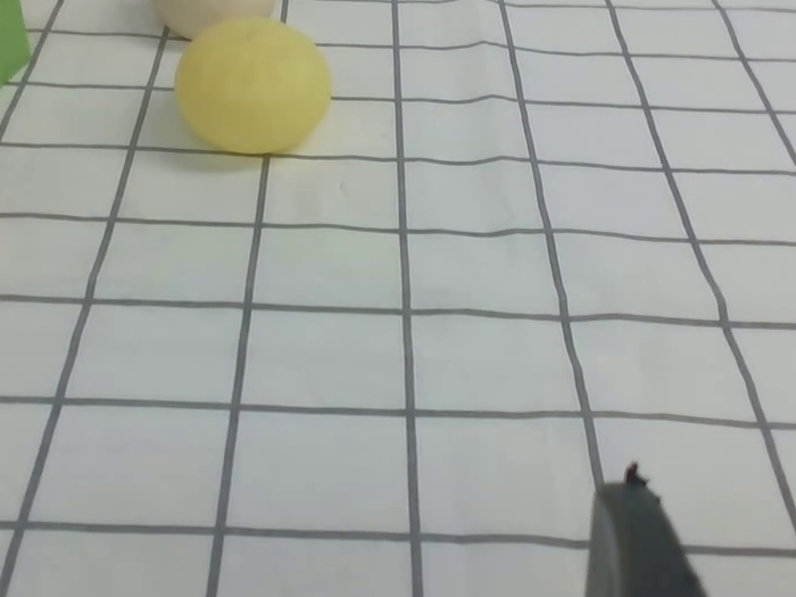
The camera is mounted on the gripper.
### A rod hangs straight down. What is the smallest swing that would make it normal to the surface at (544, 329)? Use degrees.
around 0°

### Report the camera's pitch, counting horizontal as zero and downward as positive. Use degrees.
around 42°

